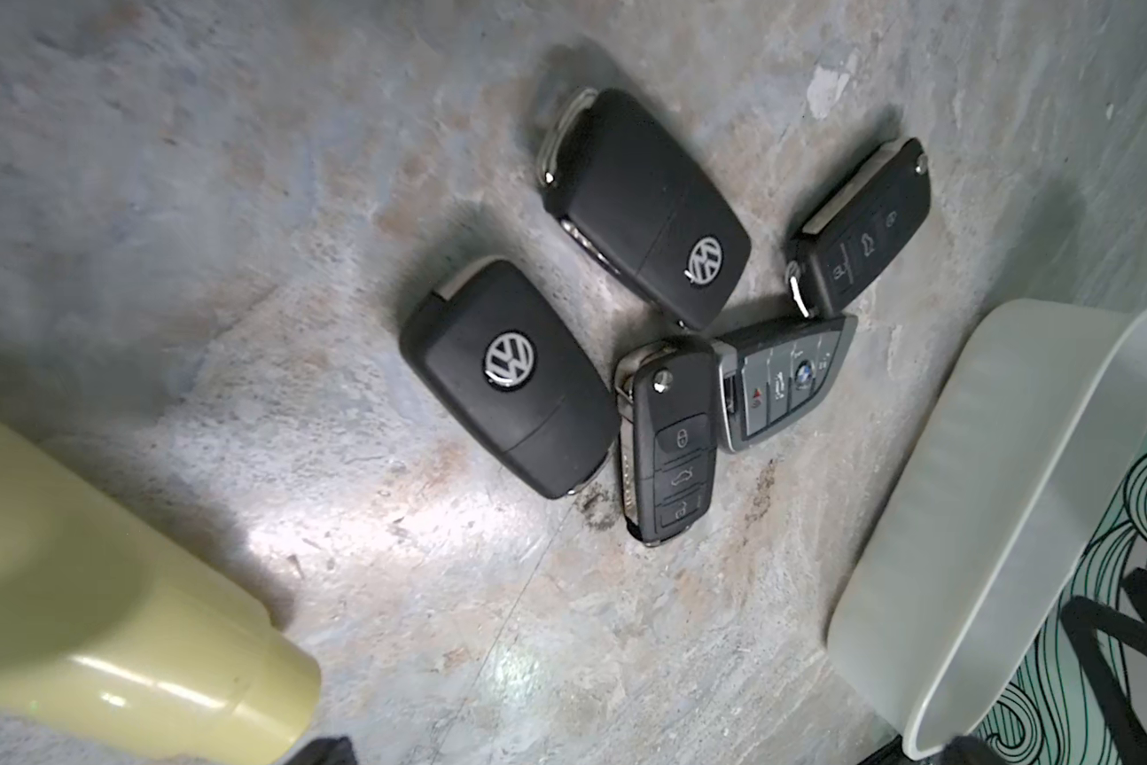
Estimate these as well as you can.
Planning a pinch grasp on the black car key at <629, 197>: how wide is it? roughly 1.3 inches
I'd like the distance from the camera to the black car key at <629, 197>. roughly 5.7 inches
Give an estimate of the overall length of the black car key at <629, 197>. roughly 2.5 inches
